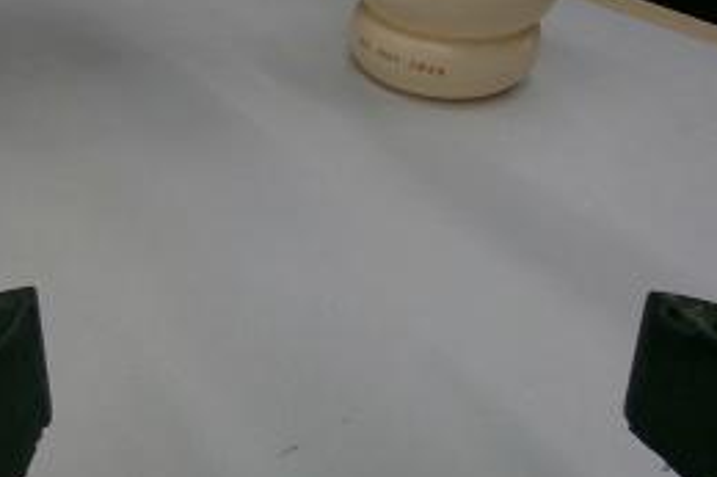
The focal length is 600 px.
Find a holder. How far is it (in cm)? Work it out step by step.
Location: (459, 17)
Edge pixels: (351, 22), (539, 22)
Apparent size = 539 - 351 = 188 px
Real size ≈ 9.2 cm
Distance = focal length · real size / apparent size = 600 · 9.2 / 188 = 29.4 cm
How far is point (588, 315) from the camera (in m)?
0.210
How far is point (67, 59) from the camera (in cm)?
33.6
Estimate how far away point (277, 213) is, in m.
0.245
